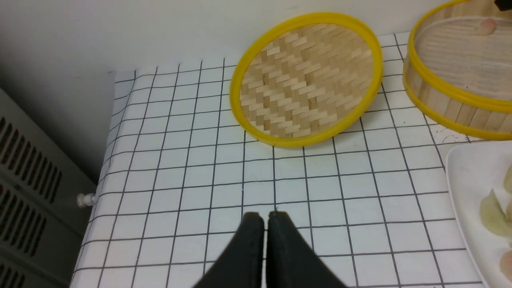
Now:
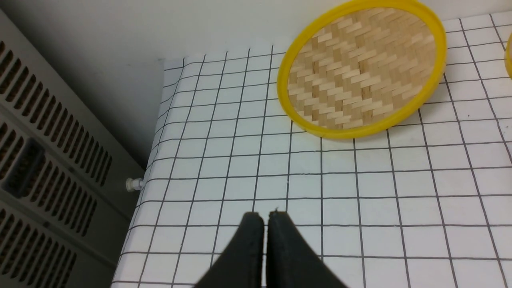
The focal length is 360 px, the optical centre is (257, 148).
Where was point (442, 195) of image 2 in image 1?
[383, 195]
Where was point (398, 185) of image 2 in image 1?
[344, 188]
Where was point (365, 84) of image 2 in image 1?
[312, 95]
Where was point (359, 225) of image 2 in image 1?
[310, 226]
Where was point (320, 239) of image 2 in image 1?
hidden
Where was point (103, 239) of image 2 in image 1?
[53, 258]
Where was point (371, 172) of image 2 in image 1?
[319, 176]
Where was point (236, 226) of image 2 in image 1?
[192, 235]
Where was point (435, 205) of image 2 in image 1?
[377, 204]
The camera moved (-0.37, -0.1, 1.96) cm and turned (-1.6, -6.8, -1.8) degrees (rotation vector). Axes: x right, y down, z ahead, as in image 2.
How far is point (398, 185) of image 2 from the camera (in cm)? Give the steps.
Match in image 1: (344, 188)
Lens distortion: small
Corrected for the turn = (344, 188) rotated by (1.6, 6.8, 1.8) degrees = (389, 183)
Parallax in x = 389 - 398 = -9 px, too small to triangulate
Depth by eye: about 48.1 cm
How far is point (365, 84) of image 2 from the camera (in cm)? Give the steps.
Match in image 1: (312, 95)
Lens distortion: small
Corrected for the turn = (312, 95) rotated by (1.6, 6.8, 1.8) degrees = (359, 86)
Parallax in x = 359 - 365 = -6 px, too small to triangulate
Depth by eye: about 57.3 cm
